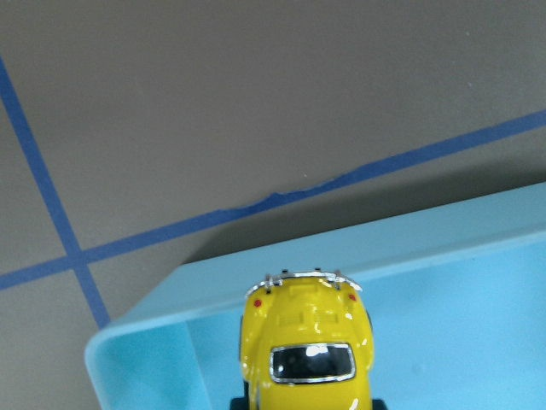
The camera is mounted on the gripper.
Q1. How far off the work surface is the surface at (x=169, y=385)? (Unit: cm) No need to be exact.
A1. 5 centimetres

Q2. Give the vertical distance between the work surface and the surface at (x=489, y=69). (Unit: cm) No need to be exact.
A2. 0 centimetres

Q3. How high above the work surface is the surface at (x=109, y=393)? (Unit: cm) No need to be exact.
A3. 10 centimetres

